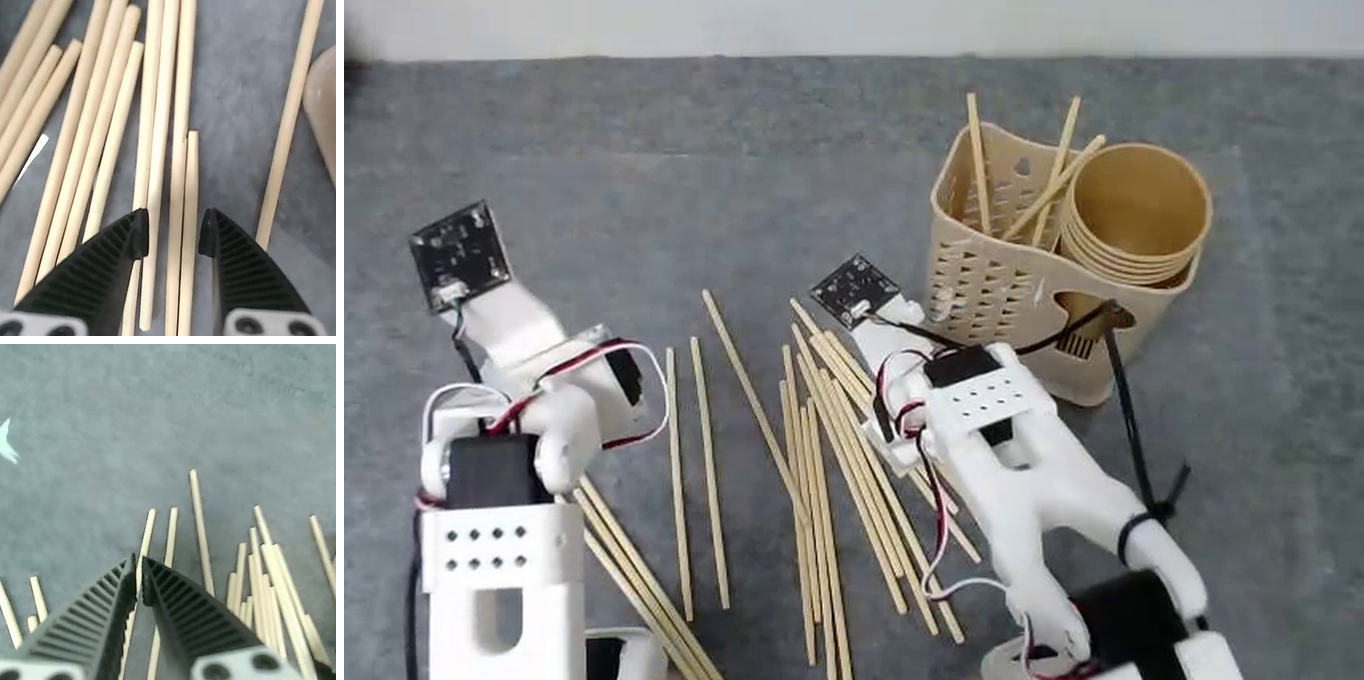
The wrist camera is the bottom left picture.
**Okay, how far behind the small white scrap @ column 4, row 441 does point column 163, row 365 sit (centimetres)?**
6.0

**I'm wondering how far point column 78, row 508 is from the small white scrap @ column 4, row 441. Report lengths in centimetres.**
7.5

**Between point column 313, row 441 and point column 246, row 490, how far is it (centimetres)?**
9.9

**What's the z-distance of point column 315, row 605 from the camera (centimetres)?**
28.1

**What is the distance between the camera and point column 305, row 620 (centimetres)?**
27.2

**For this photo, is point column 313, row 441 or point column 78, row 508 closer to the camera?**
point column 78, row 508

